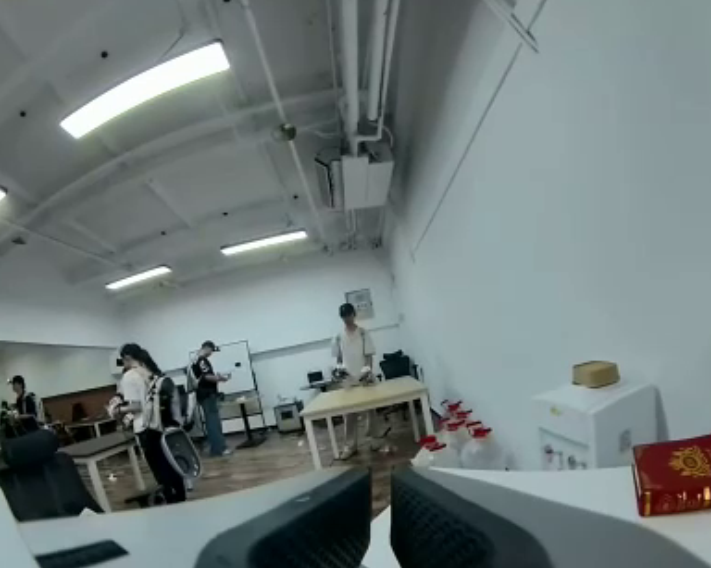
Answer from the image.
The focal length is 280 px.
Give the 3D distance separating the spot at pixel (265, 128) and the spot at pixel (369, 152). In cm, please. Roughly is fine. Approximately 109 centimeters
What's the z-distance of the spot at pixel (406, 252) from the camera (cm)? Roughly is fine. Approximately 381 centimeters
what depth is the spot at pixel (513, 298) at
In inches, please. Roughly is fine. Approximately 54 inches
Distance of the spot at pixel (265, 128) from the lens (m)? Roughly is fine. Approximately 2.74 meters
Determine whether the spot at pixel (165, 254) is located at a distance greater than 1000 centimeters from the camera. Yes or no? No
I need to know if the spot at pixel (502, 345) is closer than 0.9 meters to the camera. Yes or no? No
